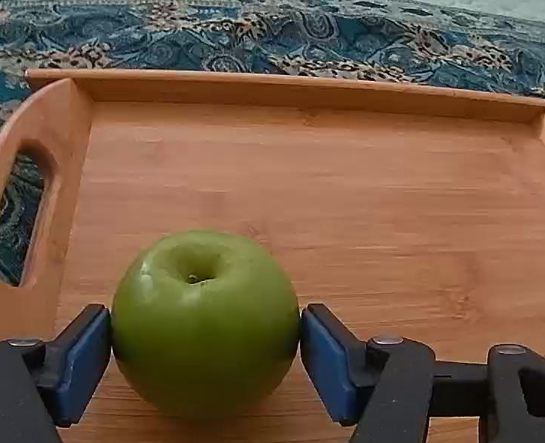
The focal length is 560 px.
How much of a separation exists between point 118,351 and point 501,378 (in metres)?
0.097

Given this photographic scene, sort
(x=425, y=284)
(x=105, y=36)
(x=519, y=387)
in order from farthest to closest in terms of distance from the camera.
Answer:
(x=105, y=36)
(x=425, y=284)
(x=519, y=387)

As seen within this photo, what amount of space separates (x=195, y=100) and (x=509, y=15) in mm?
503

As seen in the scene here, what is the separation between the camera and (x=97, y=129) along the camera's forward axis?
0.968 ft

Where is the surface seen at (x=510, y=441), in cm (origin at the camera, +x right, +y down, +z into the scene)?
(3.4, 3.1, 6.9)

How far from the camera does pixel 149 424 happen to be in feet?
0.570

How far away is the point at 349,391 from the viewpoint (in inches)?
3.96

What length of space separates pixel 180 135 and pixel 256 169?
48 millimetres

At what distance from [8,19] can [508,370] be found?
455mm

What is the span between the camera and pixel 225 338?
0.443 ft

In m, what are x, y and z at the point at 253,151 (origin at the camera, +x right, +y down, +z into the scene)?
(-0.010, -0.037, 0.298)

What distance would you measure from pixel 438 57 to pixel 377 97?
0.160m

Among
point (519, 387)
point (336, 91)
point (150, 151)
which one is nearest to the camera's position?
point (519, 387)

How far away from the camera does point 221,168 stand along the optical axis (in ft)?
0.928

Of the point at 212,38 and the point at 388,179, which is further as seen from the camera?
the point at 212,38

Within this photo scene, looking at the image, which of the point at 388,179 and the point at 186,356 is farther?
the point at 388,179

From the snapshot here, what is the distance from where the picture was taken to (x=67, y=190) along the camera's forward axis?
0.246 meters

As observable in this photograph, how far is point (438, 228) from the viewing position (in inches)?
10.68

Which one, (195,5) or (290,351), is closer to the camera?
(290,351)

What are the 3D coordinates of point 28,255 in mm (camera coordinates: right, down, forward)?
(-97, 15, 209)

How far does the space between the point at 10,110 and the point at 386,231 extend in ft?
0.736

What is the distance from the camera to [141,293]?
14.0cm

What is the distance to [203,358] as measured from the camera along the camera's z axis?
134 mm
